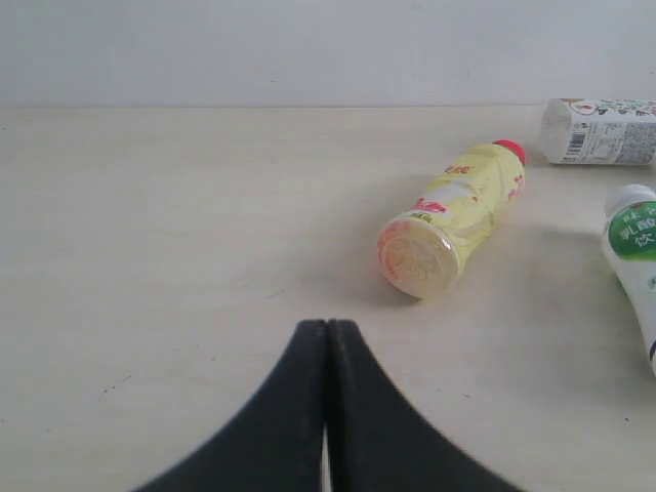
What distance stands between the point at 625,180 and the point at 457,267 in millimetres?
308

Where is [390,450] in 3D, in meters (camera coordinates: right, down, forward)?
(0.008, 0.030, 0.067)

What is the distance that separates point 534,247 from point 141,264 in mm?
322

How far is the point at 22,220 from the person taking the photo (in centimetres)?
44.4

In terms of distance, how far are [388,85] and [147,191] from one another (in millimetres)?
340

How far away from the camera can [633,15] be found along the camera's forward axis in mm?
625

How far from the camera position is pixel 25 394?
0.30 meters

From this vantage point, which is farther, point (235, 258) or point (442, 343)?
point (235, 258)

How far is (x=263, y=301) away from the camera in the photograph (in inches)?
14.44

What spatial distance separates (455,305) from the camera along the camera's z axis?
36.8 cm

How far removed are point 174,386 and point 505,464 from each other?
0.631 ft

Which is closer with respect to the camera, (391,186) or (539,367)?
(539,367)

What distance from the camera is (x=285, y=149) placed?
566 mm

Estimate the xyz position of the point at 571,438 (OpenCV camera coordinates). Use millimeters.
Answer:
(137, 120, 284)

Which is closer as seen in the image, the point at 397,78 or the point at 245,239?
the point at 245,239

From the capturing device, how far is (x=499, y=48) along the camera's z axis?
640mm

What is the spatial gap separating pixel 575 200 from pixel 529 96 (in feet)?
0.80

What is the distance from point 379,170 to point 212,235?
0.20m

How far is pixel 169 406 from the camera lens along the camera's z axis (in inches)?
11.62

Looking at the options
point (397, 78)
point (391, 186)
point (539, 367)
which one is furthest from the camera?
point (397, 78)

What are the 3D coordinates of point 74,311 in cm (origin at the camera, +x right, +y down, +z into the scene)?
(-17.6, 6.1, 35.7)

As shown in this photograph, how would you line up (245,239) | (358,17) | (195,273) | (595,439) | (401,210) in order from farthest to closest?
(358,17)
(401,210)
(245,239)
(195,273)
(595,439)

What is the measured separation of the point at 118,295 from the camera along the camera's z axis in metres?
0.37
